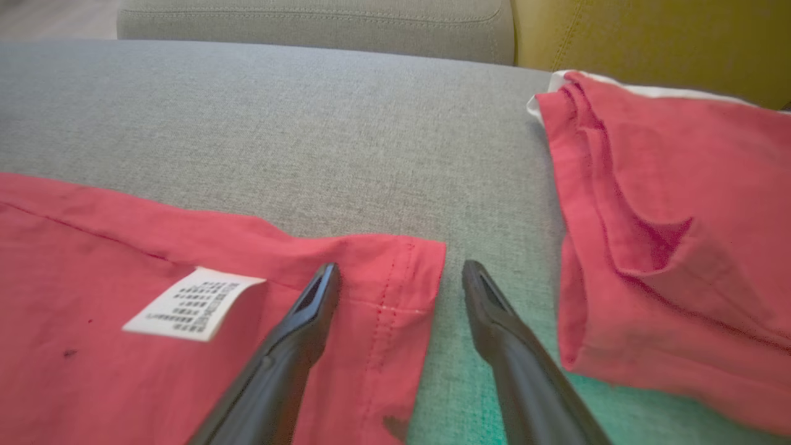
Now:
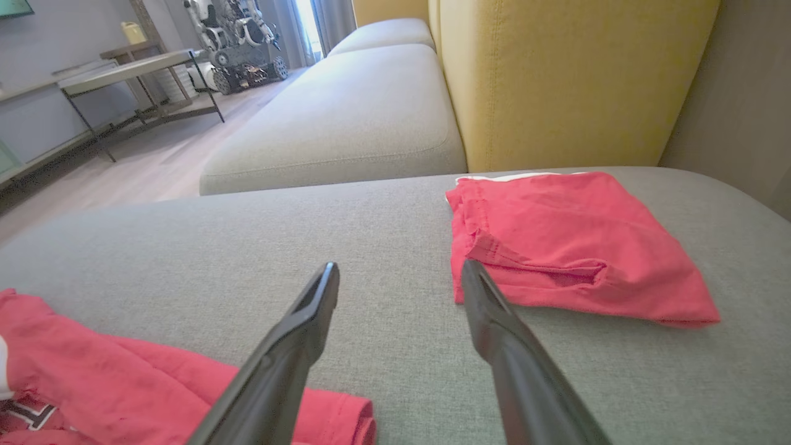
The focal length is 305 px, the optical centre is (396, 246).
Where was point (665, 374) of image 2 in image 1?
out of view
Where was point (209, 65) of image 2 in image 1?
out of view
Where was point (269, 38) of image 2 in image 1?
out of view
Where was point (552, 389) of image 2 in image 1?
on the gripper
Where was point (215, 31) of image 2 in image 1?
out of view
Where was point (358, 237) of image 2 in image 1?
[353, 159]
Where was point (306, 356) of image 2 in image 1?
on the gripper
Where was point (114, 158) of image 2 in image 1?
out of view
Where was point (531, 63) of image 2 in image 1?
out of view
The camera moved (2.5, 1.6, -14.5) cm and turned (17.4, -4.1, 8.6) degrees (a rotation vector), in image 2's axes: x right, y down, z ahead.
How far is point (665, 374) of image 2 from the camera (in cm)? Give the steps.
Same point in image 1: out of view, so can't triangulate
Estimated depth: about 17.2 cm
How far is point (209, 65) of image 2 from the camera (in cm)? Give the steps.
Same point in image 1: out of view, so can't triangulate
Estimated depth: about 284.7 cm
